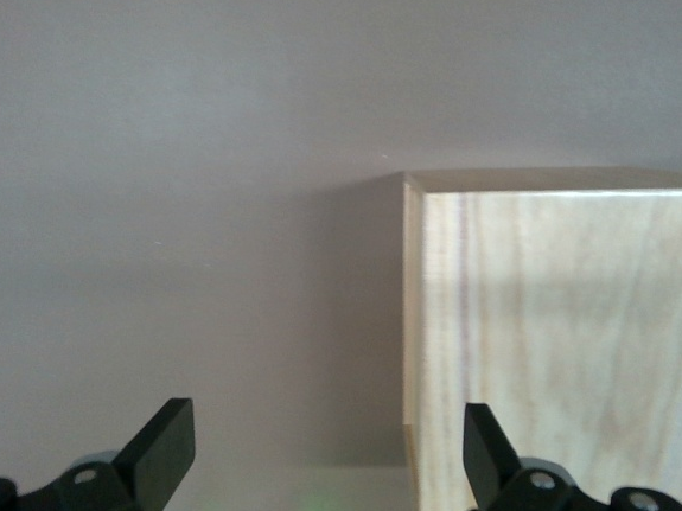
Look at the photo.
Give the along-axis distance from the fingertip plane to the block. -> 19.2 cm
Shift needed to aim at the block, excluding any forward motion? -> right by 17.3 cm, then up by 1.7 cm
